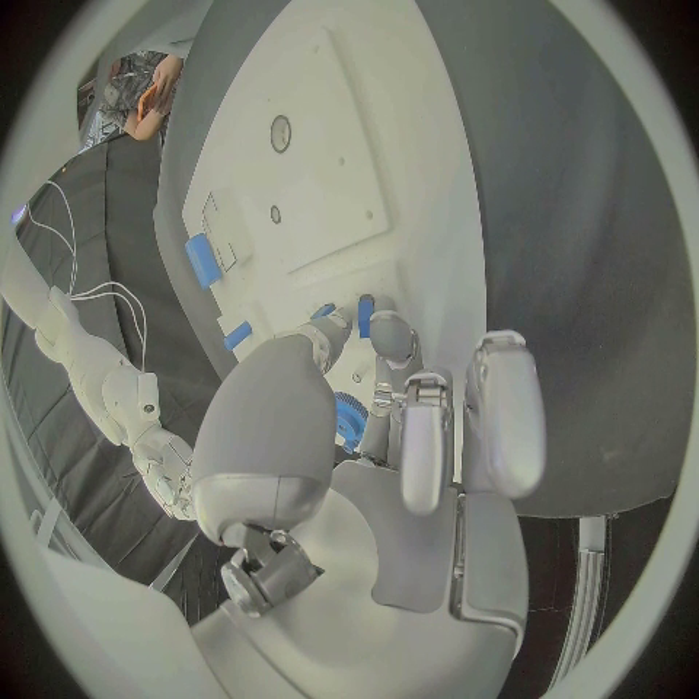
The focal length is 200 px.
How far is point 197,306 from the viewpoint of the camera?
43.0cm

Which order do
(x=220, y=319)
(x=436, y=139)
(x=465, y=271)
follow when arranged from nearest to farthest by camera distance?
(x=436, y=139)
(x=465, y=271)
(x=220, y=319)

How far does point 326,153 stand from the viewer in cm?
10.1

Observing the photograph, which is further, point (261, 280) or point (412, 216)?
point (261, 280)

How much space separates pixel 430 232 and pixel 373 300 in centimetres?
5.3

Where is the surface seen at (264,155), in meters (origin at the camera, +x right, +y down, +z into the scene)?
(-0.072, -0.127, 0.121)

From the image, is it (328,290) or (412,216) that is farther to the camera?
(328,290)

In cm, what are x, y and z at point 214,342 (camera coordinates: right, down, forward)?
(-36.6, -1.4, 45.1)

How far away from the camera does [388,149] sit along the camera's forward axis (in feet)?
0.294

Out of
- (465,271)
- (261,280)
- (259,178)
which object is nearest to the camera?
(465,271)

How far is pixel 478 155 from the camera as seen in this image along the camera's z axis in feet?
0.238

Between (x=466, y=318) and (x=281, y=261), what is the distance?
155 millimetres

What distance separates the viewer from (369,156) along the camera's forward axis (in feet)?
0.302

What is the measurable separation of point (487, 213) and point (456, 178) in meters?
0.024

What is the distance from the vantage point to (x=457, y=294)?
11.2 centimetres

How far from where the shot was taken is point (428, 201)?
0.095 metres

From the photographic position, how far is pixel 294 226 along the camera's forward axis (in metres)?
0.140

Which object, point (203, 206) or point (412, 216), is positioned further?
point (203, 206)

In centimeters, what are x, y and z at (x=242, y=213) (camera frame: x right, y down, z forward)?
(-11.5, -11.4, 16.9)

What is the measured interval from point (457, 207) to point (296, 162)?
11.0 centimetres

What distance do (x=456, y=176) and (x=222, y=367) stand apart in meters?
0.614

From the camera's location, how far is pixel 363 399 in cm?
20.7
